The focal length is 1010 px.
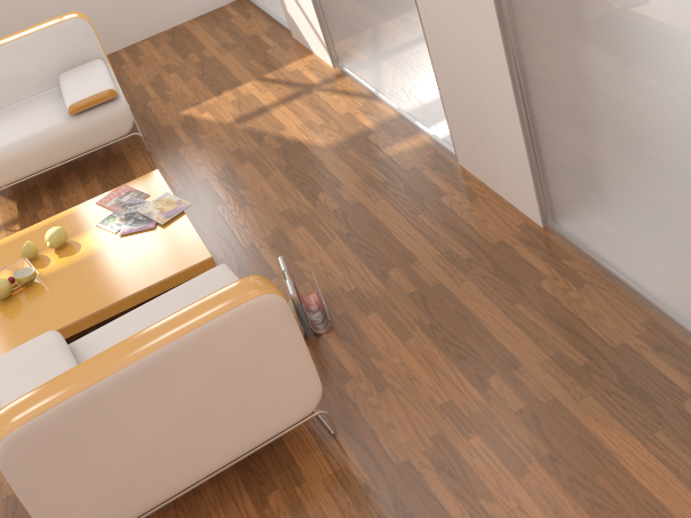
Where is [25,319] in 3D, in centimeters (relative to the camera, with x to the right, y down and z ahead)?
(-130, 25, 417)

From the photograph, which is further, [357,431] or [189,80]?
[189,80]

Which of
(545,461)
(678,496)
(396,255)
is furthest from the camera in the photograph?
(396,255)

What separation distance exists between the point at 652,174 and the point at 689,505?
0.95 metres

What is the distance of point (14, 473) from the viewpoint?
9.10ft

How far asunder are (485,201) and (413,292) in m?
0.60

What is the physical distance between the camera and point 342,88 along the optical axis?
550cm

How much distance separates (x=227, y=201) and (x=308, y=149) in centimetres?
51

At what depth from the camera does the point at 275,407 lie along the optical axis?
10.1 feet

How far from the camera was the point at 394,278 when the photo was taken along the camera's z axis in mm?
3929

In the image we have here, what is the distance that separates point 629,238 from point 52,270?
2491mm

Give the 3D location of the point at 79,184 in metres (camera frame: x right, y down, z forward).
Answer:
(-1.42, -0.40, 5.46)

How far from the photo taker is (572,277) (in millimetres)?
3616

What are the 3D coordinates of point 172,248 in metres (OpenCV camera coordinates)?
(-0.73, -0.04, 4.30)

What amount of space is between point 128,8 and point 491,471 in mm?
5012

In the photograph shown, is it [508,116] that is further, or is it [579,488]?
[508,116]

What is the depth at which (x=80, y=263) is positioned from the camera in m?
4.42

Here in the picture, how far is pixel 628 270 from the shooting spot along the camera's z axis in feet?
11.2

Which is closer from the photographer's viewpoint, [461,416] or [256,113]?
[461,416]

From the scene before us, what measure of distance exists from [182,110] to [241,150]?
82cm

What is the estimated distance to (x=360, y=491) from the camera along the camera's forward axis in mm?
3080

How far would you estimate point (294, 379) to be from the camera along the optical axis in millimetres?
3079

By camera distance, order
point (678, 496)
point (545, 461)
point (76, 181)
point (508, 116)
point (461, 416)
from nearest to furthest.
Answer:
1. point (678, 496)
2. point (545, 461)
3. point (461, 416)
4. point (508, 116)
5. point (76, 181)
